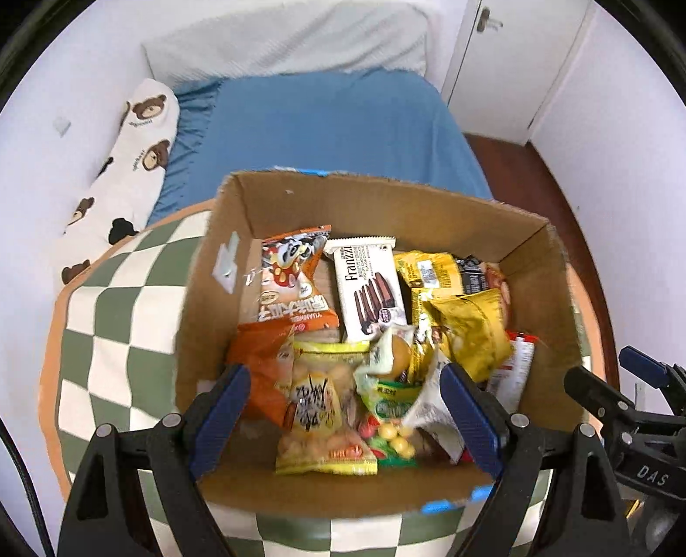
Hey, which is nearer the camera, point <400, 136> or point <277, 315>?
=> Looks like point <277, 315>.
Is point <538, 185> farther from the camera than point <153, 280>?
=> Yes.
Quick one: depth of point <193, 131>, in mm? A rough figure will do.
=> Point <193, 131> sits about 850 mm away.
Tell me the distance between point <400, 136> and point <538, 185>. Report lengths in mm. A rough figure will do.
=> roughly 1324 mm
